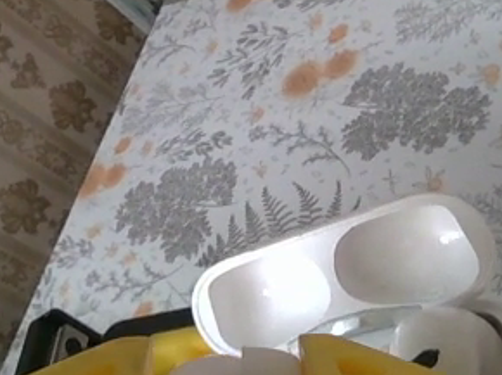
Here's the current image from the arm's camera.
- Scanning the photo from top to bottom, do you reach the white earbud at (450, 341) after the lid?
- Yes
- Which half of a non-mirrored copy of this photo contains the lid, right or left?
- Right
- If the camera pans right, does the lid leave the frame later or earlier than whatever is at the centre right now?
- Later
